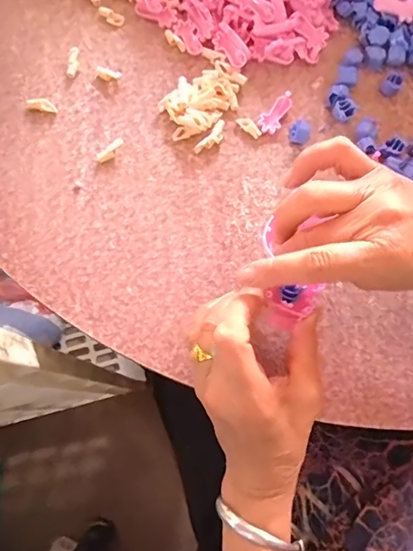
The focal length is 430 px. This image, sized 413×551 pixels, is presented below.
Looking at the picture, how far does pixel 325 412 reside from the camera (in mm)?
314

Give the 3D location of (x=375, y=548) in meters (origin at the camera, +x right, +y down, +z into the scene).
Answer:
(0.112, 0.181, 0.283)

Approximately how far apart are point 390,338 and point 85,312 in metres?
0.236

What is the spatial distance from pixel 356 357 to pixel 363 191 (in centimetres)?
14.2

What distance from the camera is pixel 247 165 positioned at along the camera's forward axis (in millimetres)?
365

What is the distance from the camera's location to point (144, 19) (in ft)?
1.335

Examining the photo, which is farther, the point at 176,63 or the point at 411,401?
the point at 176,63

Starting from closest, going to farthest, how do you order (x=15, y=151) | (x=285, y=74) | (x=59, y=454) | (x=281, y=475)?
(x=281, y=475), (x=15, y=151), (x=285, y=74), (x=59, y=454)

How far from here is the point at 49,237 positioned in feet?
1.115

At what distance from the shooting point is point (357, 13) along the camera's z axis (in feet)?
1.341

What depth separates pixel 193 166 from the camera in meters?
0.364

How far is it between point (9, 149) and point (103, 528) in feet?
2.647

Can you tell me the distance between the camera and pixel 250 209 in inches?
13.98

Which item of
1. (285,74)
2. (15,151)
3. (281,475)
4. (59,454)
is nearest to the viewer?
(281,475)

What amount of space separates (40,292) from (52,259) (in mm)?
28

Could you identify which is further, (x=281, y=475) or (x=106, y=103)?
(x=106, y=103)

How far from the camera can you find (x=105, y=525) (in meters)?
0.880

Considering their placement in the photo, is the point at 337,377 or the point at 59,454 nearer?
the point at 337,377

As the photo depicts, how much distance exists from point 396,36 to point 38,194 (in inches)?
13.82

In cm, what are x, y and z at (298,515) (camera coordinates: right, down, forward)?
(7.7, 20.1, 35.6)

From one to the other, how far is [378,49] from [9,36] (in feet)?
1.129

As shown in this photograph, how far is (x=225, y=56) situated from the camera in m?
0.386

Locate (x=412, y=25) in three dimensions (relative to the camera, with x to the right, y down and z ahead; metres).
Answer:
(0.193, -0.235, 0.400)
